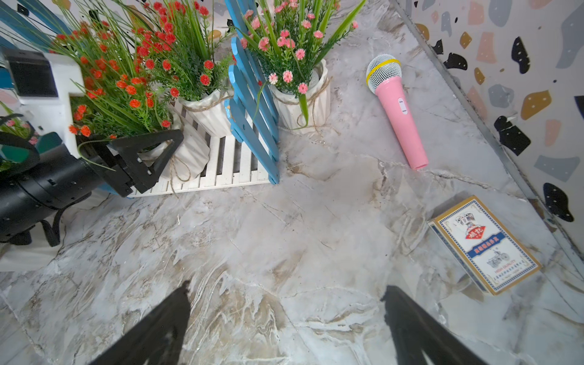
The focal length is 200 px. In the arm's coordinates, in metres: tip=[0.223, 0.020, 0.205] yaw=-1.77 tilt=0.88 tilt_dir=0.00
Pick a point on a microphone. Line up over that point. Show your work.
Microphone: at (384, 70)
Spot straight below the gripper: (322, 281)
Error right in the image ~ 0.110 m
Error up in the image ~ 0.269 m
Image right, in the arm's axes = (cos(yaw), sin(yaw)) = (cos(-1.77), sin(-1.77)) = (-0.198, -0.980)
Image up, in the arm's axes = (-sin(yaw), cos(yaw)) = (0.980, -0.198)
Move = error right * image right + error up * image up = 0.110 * (-0.198, -0.980) + 0.269 * (0.980, -0.198) = (0.242, -0.161) m
Target = tip + move = (0.223, 0.020) + (0.242, -0.161) = (0.465, -0.141) m
Distance to move = sqrt(0.242**2 + (-0.161)**2) = 0.291 m
Lined up before the move (within 0.02 m)? 0.291 >= 0.02, so no
